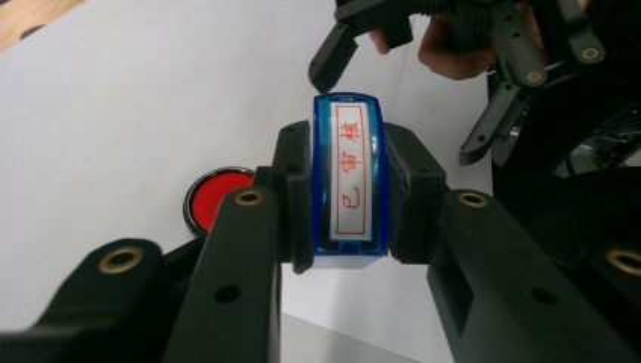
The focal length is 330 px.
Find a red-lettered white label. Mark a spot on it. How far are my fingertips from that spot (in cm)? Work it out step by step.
Where the fingertips would meet: pixel (334, 167), depth ~ 10.8 cm
Red-lettered white label: pixel (349, 224), depth ~ 9.8 cm
Forward = object depth - fingertip depth = 9.8 - 10.8 = -1.0 cm
Right of the fingertips ~ 0.4 cm
Down from the fingertips ~ 1.7 cm
Distance = sqrt(forward**2 + right**2 + down**2) = sqrt((-1.0)**2 + 0.4**2 + 1.7**2) = 2.0 cm
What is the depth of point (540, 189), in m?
0.334
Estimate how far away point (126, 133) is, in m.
0.288
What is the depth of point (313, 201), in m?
0.099
